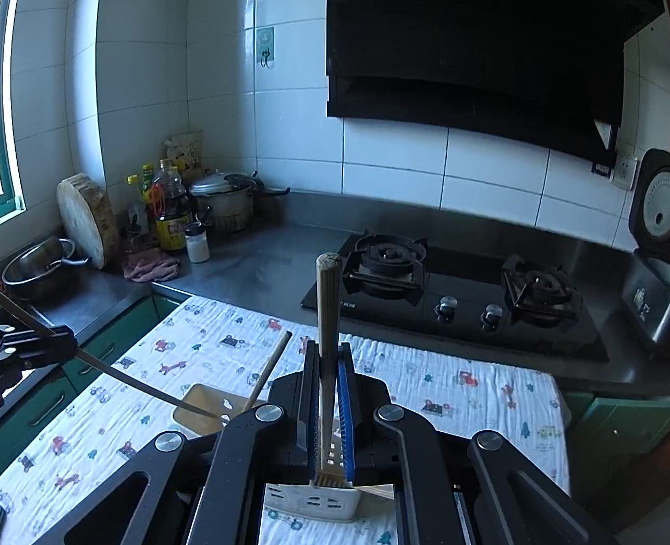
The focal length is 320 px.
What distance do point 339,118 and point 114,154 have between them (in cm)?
75.9

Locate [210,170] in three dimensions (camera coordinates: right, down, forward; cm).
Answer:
(-47.7, -39.4, 113.0)

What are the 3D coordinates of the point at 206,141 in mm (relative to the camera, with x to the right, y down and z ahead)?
(-507, -523, 1132)

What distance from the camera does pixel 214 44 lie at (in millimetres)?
925

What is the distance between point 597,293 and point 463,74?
2.513ft

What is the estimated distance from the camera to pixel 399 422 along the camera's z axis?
0.236 ft

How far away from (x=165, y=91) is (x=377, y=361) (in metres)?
1.17

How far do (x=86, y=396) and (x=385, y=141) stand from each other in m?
1.02

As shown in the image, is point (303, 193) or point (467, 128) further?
point (303, 193)

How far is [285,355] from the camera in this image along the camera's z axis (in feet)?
1.83

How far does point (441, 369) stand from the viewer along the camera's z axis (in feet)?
1.72

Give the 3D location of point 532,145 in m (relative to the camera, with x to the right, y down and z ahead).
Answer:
(0.599, -0.379, 0.785)

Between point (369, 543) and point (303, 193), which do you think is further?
point (303, 193)

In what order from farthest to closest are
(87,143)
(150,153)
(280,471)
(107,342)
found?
(150,153)
(87,143)
(107,342)
(280,471)

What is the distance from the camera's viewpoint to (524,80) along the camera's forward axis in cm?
63.7

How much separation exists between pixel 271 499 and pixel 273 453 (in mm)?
315

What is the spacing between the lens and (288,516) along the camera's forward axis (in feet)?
0.98

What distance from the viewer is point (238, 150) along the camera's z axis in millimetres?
1113

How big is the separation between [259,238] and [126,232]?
1.431 ft

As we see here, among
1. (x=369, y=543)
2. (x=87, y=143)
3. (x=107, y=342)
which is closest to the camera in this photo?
(x=369, y=543)

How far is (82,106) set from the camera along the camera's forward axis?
0.72 m

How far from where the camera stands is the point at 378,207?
103.0cm
